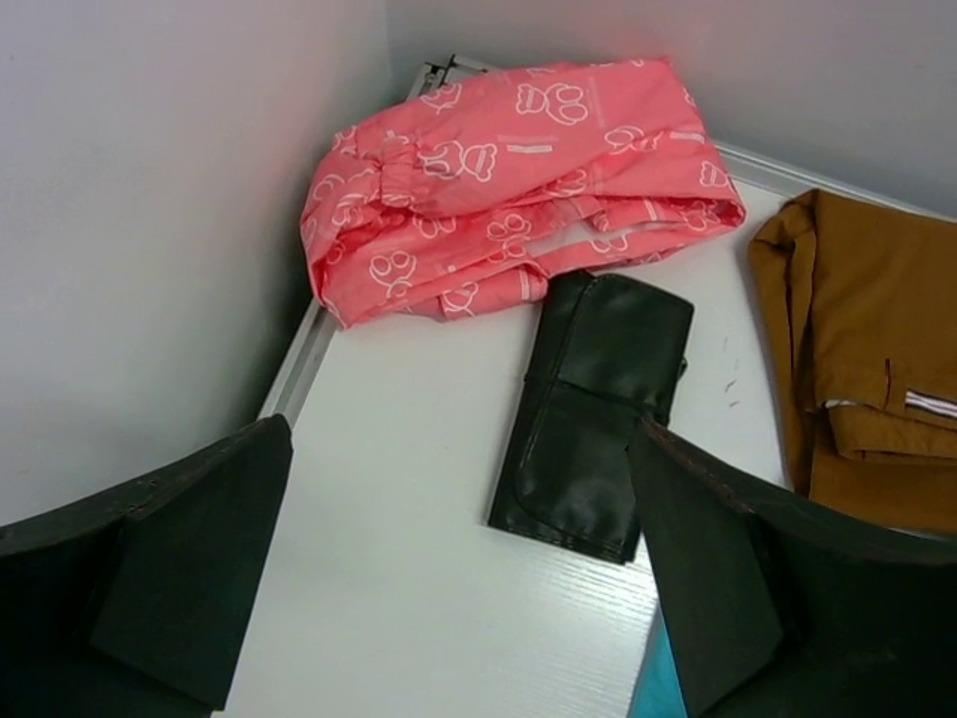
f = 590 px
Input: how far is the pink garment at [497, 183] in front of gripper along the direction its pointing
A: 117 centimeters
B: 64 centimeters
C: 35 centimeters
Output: C
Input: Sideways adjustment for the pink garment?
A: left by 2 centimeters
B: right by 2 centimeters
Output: B
